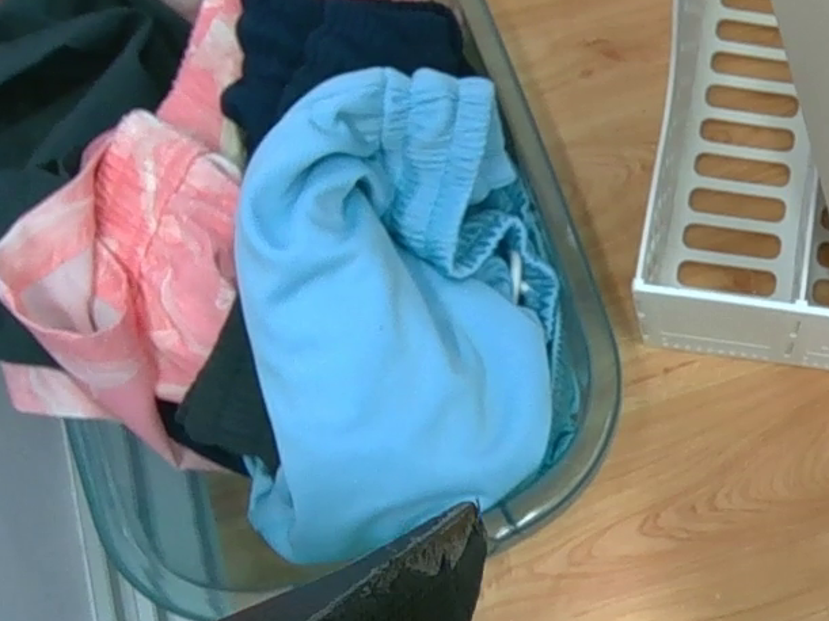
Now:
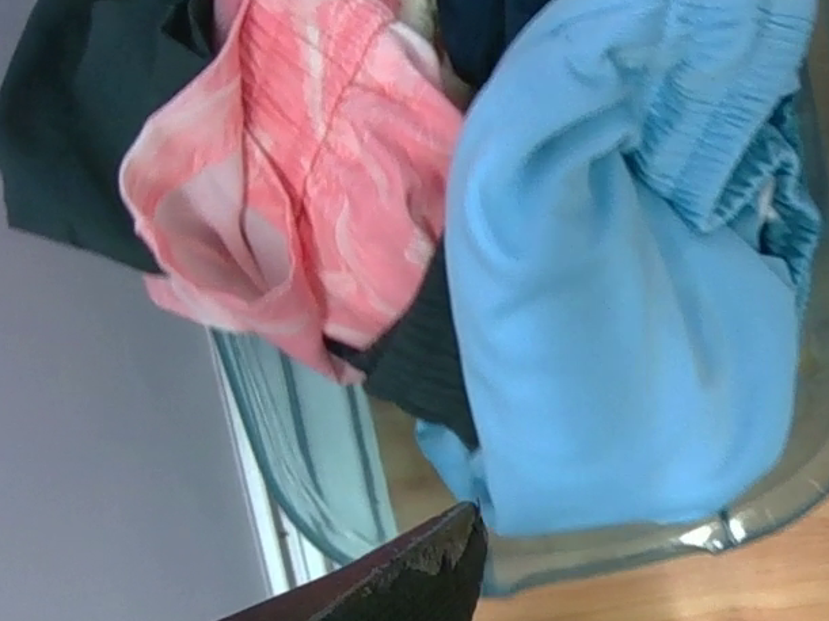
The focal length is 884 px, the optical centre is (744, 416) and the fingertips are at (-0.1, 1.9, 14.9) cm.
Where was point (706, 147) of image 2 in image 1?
[441, 205]
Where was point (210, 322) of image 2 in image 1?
[64, 412]
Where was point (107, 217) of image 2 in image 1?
out of view
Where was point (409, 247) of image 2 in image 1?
[218, 296]
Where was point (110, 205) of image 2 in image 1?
out of view
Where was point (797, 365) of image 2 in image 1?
[552, 384]
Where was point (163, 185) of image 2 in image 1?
[26, 275]
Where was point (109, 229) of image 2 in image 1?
out of view
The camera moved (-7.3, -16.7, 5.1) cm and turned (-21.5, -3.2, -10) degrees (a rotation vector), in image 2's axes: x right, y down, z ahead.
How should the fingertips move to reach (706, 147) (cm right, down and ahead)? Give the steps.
In image 1: (441, 205)
Lens distortion: small
Corrected for the turn = (441, 205) rotated by (21.5, 3.2, 10) degrees = (523, -251)
Disparity in y = -251 - 147 = -398 px
Pixels from centre = -251 - 416 = -667 px
Depth = (focal length × move down - pixels from centre × move ahead) / disparity = (884 × (-16.7) - (-667) × 5.1) / (-398) = (-14762.8 - (-3401.7)) / (-398) = -11361.1 / (-398) = 28.5 cm
Right of the camera = (x - centre x) × depth / focal length = (706 - 744) × 28.5 / 884 = -1.2 cm
Down from the camera = (y - centre y) × depth / focal length = (147 - 416) × 28.5 / 884 = -8.7 cm
From the fingertips = (right, down, depth) - fingertips = (-1.2, -8.7, 28.5) - (-0.1, 1.9, 14.9) = (-1.1, -10.6, 13.6) cm
Would closing now pinch that exact spot? no
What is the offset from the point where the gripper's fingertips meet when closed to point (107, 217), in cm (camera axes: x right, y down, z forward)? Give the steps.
In image 1: out of view, so can't triangulate
Depth ≈ 28.6 cm
Right of the camera ≈ -20.9 cm
Down from the camera ≈ -6.5 cm
From the fingertips = (right, down, depth) - fingertips = (-20.9, -6.5, 28.6) - (-0.1, 1.9, 14.9) = (-20.8, -8.4, 13.7) cm
Would closing now pinch that exact spot? no
